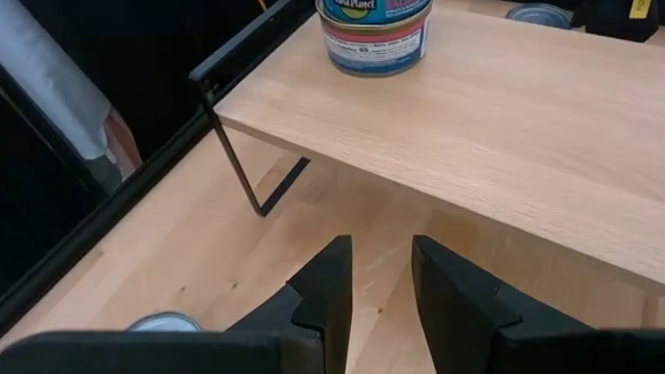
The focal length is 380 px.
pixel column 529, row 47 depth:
28.6 centimetres.
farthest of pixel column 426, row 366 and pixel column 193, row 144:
Pixel column 193, row 144.
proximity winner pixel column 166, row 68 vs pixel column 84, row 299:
Pixel column 84, row 299.
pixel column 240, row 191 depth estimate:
43.5 centimetres.
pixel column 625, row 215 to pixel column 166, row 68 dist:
163.9 centimetres.
